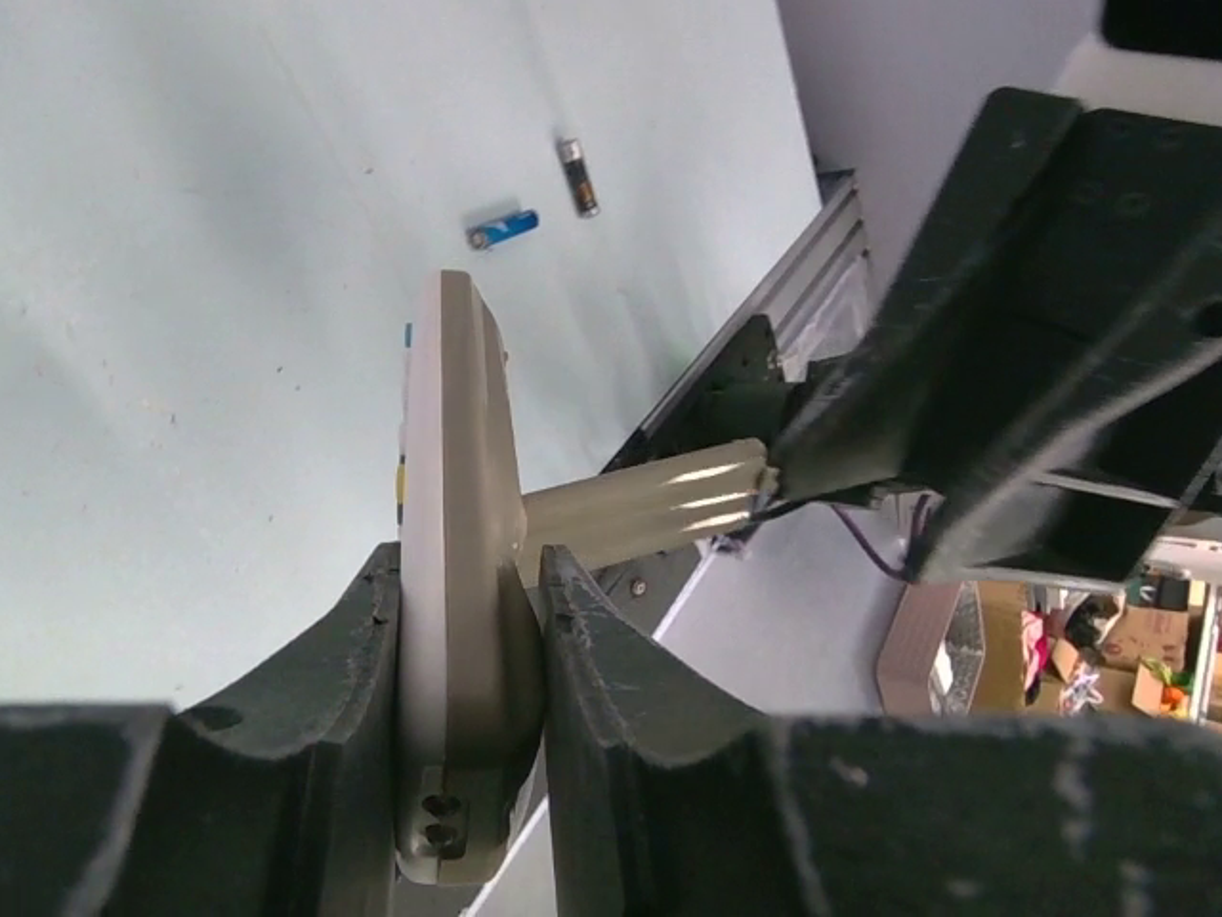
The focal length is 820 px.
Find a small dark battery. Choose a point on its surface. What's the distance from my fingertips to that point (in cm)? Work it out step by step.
Where the fingertips would meet: pixel (482, 565), depth ≈ 14.9 cm
Small dark battery: pixel (571, 157), depth ≈ 44.7 cm
Forward = object depth - fingertip depth = 44.7 - 14.9 = 29.8 cm
Right of the fingertips ≈ 4.6 cm
Down from the fingertips ≈ -18.3 cm
Distance = sqrt(forward^2 + right^2 + down^2) = sqrt(29.8^2 + 4.6^2 + (-18.3)^2) = 35.3 cm
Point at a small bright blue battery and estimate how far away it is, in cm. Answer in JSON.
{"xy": [516, 224], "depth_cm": 41.6}
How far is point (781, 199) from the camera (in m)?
0.634
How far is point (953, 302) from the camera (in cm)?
19.1
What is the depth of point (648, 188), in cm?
50.9
